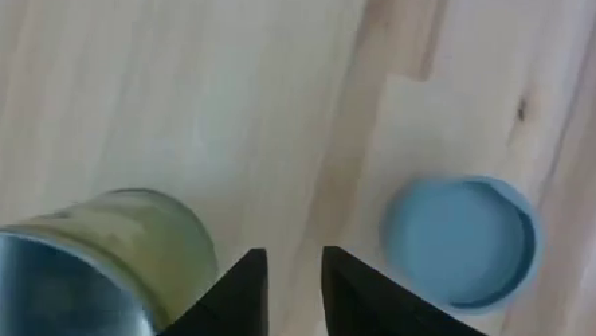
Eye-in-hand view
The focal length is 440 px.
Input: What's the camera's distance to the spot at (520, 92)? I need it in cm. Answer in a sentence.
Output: The spot at (520, 92) sits 24.0 centimetres from the camera.
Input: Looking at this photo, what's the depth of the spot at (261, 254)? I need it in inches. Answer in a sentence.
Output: The distance between the lens and the spot at (261, 254) is 3.9 inches.
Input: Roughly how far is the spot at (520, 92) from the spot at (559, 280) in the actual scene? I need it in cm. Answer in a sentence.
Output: The Euclidean distance from the spot at (520, 92) to the spot at (559, 280) measures 10.3 centimetres.
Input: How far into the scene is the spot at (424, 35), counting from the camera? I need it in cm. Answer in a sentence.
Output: From where the picture was taken, the spot at (424, 35) is about 23.4 centimetres away.
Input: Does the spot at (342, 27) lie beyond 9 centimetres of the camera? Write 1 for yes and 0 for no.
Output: 1
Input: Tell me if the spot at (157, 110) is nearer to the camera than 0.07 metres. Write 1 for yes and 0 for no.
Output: 0
